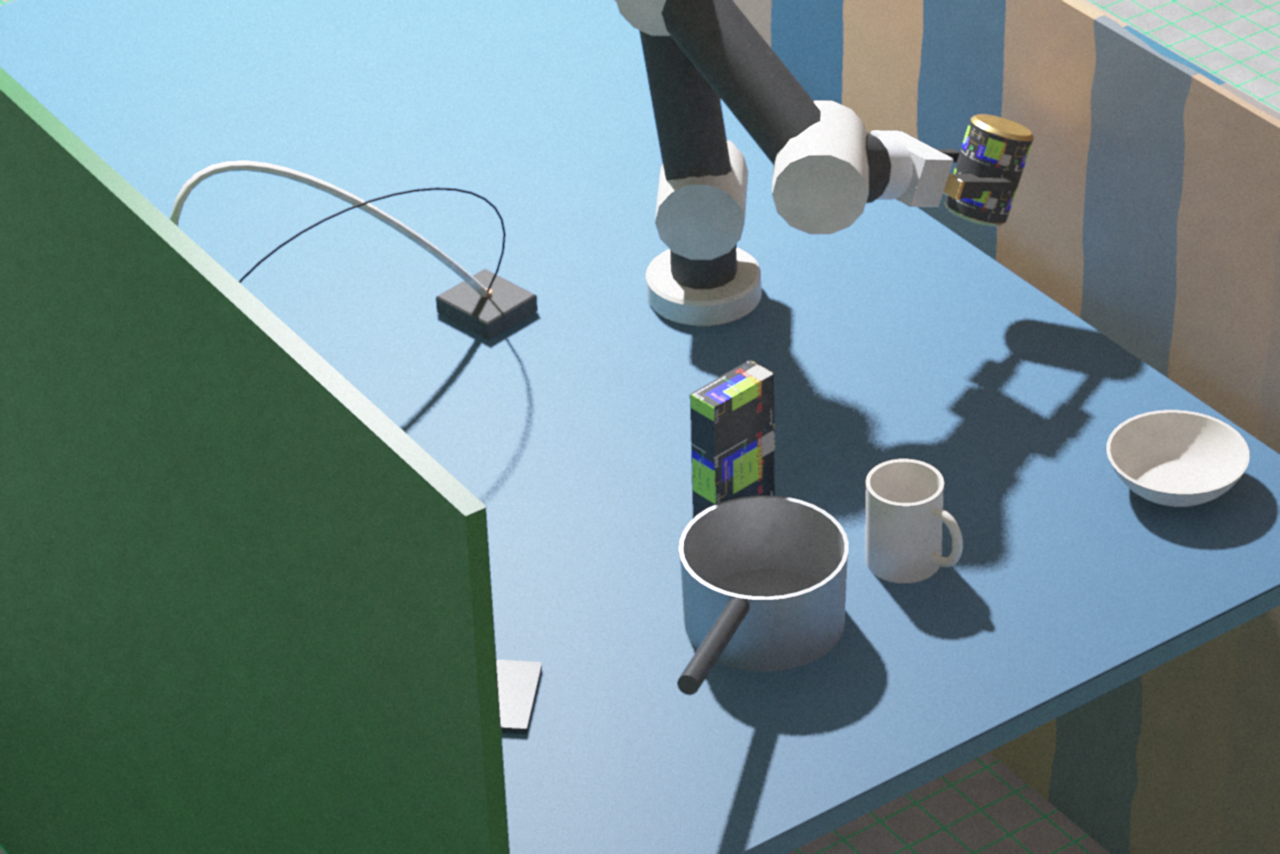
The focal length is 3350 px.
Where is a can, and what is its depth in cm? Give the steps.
Position in the image: (991, 159)
Opposite edges: (972, 221), (1005, 119)
Apparent size = √((1005 − 972)² + (221 − 119)²) = 107 px
Real size ≈ 12.1 cm
Distance = focal length × real size ÷ apparent size = 3350 × 12.1 ÷ 107 = 378.8 cm
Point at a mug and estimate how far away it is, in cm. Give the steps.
Position in the image: (907, 522)
Opposite edges: (914, 460), (914, 581)
Apparent size = 581 − 460 = 121 px
Real size ≈ 12.6 cm
Distance = focal length × real size ÷ apparent size = 3350 × 12.6 ÷ 121 = 348.8 cm
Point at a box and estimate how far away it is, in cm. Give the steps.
Position in the image: (732, 437)
Opposite edges: (731, 371), (733, 499)
Apparent size = √((733 − 731)² + (499 − 371)²) = 128 px
Real size ≈ 14.0 cm
Distance = focal length × real size ÷ apparent size = 3350 × 14.0 ÷ 128 = 366.4 cm
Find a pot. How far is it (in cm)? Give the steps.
Position in the image: (761, 586)
Opposite edges: (682, 594), (845, 597)
Apparent size = √((845 − 682)² + (597 − 594)²) = 163 px
Real size ≈ 16.3 cm
Distance = focal length × real size ÷ apparent size = 3350 × 16.3 ÷ 163 = 335.0 cm
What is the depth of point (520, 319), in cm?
388.5
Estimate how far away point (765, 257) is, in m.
3.986
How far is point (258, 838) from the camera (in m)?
3.450
